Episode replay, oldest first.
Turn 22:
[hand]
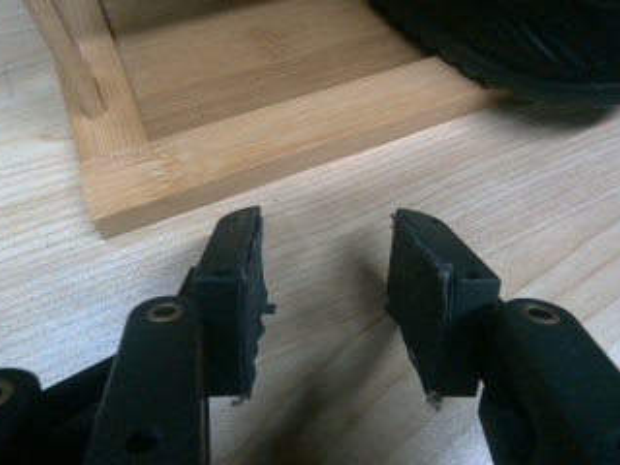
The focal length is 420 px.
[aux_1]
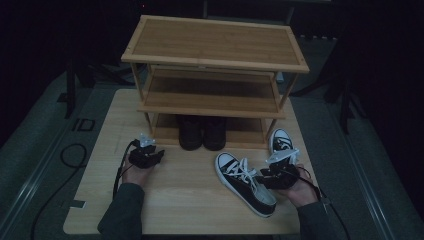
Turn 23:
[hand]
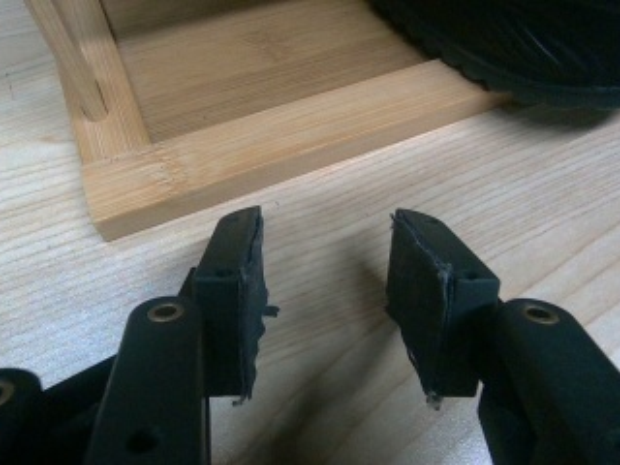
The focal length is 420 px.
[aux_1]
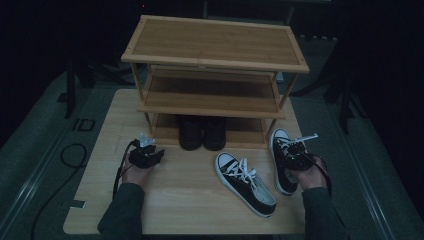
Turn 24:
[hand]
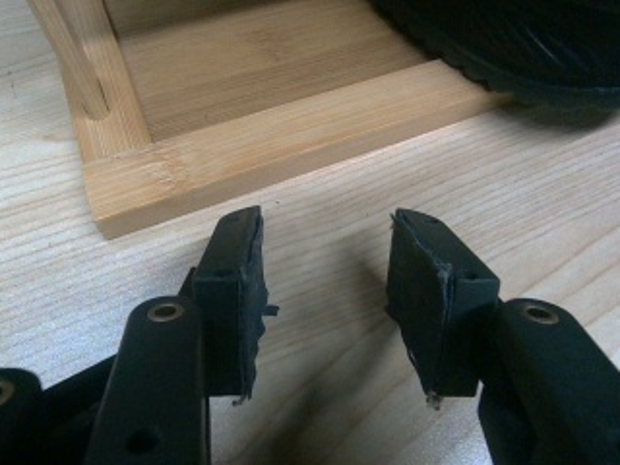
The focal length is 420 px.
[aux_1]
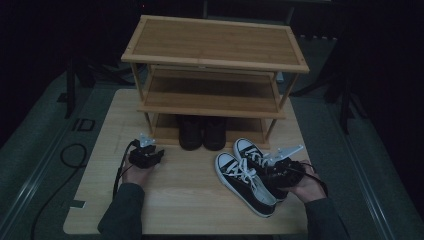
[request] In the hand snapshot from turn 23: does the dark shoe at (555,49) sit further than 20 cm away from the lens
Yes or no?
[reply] No.
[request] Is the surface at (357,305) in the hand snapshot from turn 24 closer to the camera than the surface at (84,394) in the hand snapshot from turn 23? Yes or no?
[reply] No.
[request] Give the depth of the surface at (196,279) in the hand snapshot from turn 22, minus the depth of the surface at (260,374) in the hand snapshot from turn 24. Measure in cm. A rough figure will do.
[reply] -3
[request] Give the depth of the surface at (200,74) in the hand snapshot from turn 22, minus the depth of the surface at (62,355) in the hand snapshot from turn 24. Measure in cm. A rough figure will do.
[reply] 4
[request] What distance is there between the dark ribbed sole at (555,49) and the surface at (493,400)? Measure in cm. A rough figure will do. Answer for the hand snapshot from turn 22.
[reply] 10
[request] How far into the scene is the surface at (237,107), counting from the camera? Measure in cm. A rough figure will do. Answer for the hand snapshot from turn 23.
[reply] 13
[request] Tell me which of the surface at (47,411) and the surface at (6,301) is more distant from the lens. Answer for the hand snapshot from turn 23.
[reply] surface at (6,301)
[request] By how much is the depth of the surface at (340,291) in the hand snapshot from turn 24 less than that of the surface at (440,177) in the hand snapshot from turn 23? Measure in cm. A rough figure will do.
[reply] 2
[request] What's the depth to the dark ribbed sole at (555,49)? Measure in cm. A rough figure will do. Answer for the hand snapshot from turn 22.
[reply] 12
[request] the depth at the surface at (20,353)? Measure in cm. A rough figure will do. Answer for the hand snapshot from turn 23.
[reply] 10
